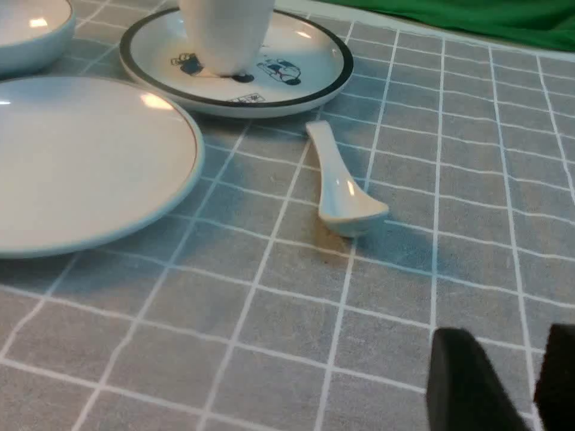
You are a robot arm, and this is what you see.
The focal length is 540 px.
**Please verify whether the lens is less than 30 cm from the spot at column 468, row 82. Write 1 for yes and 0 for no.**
0

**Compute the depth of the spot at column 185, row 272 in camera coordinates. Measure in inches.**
11.6 in

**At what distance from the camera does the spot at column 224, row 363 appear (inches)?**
10.0 in

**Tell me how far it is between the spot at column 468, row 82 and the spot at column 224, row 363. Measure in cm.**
37.2 cm

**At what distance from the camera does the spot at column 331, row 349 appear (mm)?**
265 mm

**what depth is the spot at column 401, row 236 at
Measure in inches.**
13.1 in

